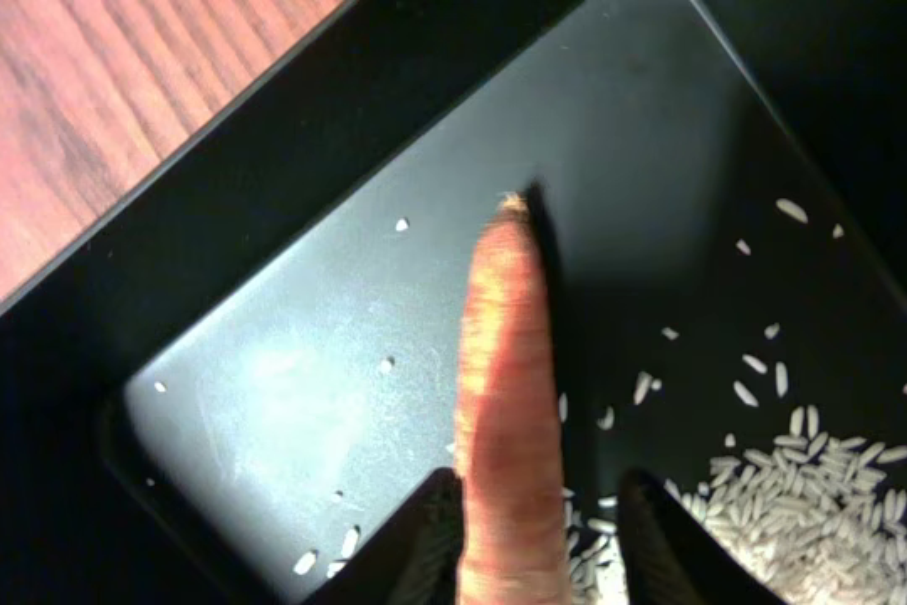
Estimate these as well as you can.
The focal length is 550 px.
Sideways adjustment for the black tray @ (622, 125)? Roughly is fine.
right: 19 millimetres
In this camera frame, is the black tray @ (622, 125) above or below where the gripper is pointing, i.e. should it move up or down?
up
How far forward until the jaws are level with the black tray @ (622, 125)? Roughly is fine.
about 51 millimetres
